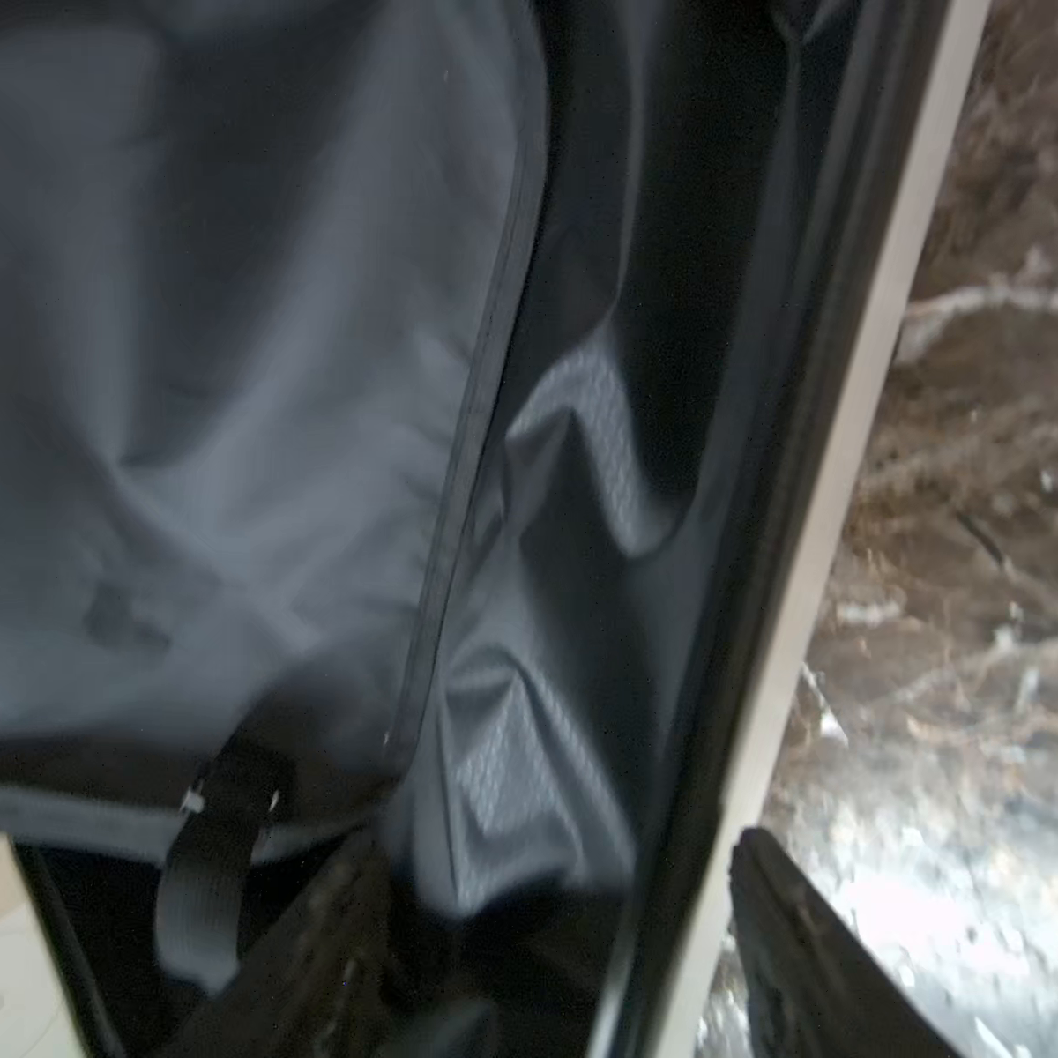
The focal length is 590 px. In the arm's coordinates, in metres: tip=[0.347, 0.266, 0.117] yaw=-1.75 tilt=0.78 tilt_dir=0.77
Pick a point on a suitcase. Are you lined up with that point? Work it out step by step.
Suitcase: pixel (299, 372)
Going straight down, the gripper lands at: (780, 698)
Error right in the image ≈ -0.128 m
Error up in the image ≈ 0.092 m
Image right, in the arm's axes = (cos(yaw), sin(yaw)) = (cos(-1.75), sin(-1.75)) = (-0.178, -0.984)
Image up, in the arm's axes = (-sin(yaw), cos(yaw)) = (0.984, -0.178)
Move = error right · image right + error up · image up = -0.128 · (-0.178, -0.984) + 0.092 · (0.984, -0.178) = (0.113, 0.110) m
Goal = tip + move = (0.347, 0.266) + (0.113, 0.110) = (0.460, 0.376) m
Distance to move = √(0.113² + 0.110²) = 0.158 m
Lined up (within 0.02 m)? 0.158 ≥ 0.02, so no
